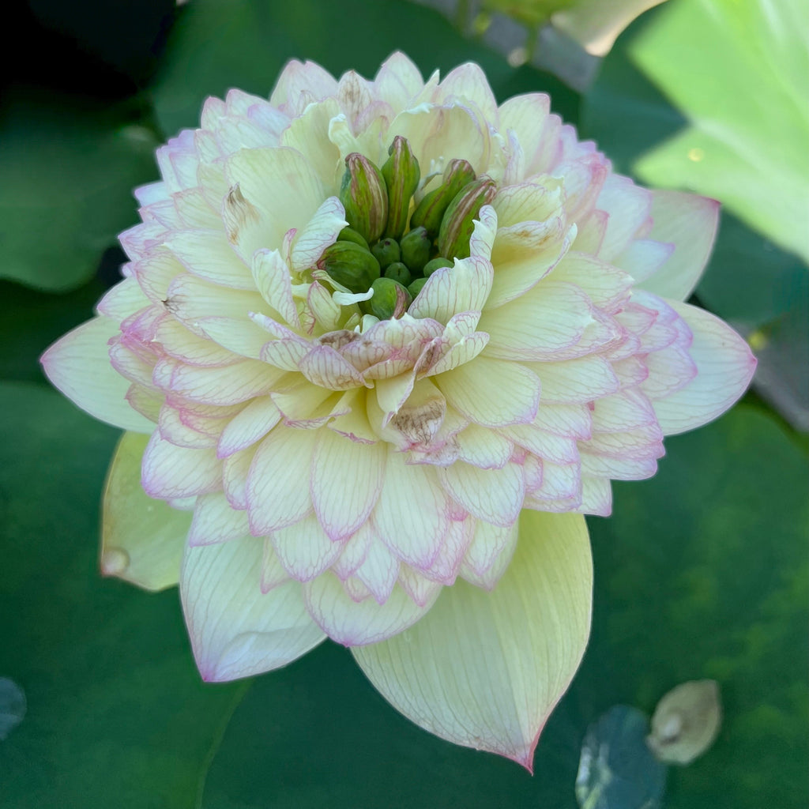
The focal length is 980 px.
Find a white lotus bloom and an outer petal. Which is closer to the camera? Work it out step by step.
White lotus bloom: pixel (393, 384), depth ≈ 21.0 cm
Outer petal: pixel (496, 645), depth ≈ 24.2 cm
Depths: 21.0 < 24.2
Answer: white lotus bloom
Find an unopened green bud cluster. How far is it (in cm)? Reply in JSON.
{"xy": [401, 231], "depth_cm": 23.5}
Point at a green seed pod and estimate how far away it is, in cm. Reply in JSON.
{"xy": [400, 184], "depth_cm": 22.4}
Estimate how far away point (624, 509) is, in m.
0.29
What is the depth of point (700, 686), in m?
0.27
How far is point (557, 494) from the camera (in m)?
0.21
